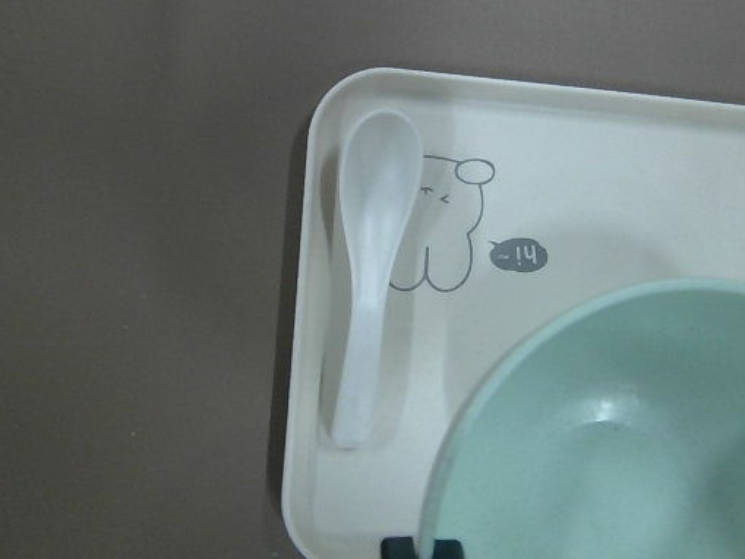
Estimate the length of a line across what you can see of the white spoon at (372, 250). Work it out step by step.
Actual size: about 14.4 cm
Opposite edges: (354, 447), (385, 110)
Apparent size = sqrt((385 - 354)^2 + (447 - 110)^2) = 338 px
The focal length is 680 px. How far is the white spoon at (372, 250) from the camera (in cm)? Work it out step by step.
Depth = focal length * actual size / apparent size = 680 * 14.4 / 338 = 29.0 cm
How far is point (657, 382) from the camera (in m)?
0.20
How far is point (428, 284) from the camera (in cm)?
31.0
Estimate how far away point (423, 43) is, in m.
0.32
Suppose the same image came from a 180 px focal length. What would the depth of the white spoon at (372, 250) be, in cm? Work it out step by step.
Depth = focal length * actual size / apparent size = 180 * 14.4 / 338 = 7.7 cm
